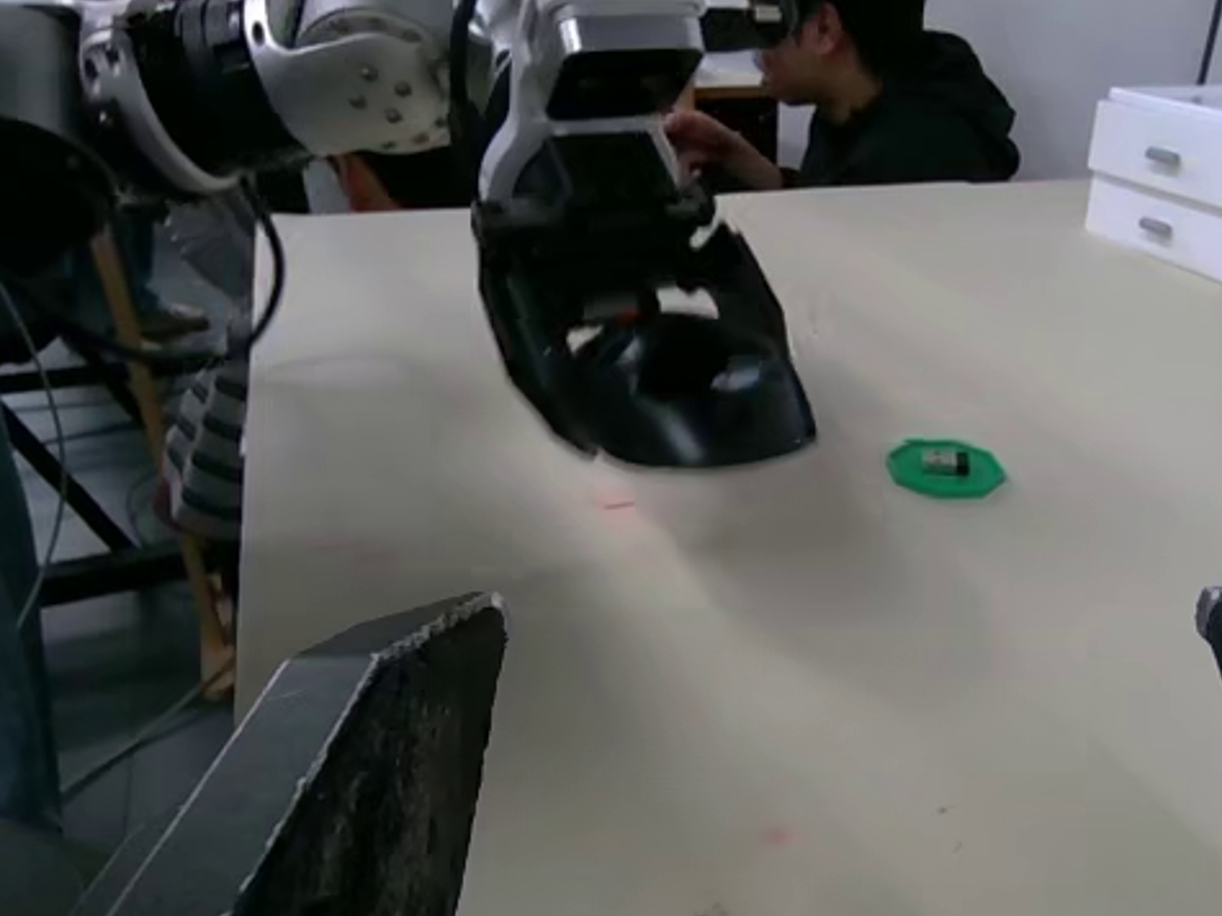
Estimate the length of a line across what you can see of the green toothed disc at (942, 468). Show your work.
Real size ≈ 5.0 cm
Endpoints: (888, 468), (1004, 468)
Size in the image = 1004 − 888 = 116 px
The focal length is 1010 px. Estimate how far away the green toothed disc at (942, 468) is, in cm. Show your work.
Depth = focal length × real size / size in the image = 1010 × 5.0 / 116 = 43.5 cm
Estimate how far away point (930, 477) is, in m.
0.42
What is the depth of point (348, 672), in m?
0.07
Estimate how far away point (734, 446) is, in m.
0.27
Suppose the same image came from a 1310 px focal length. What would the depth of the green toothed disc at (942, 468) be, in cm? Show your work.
Depth = focal length × real size / size in the image = 1310 × 5.0 / 116 = 56.5 cm
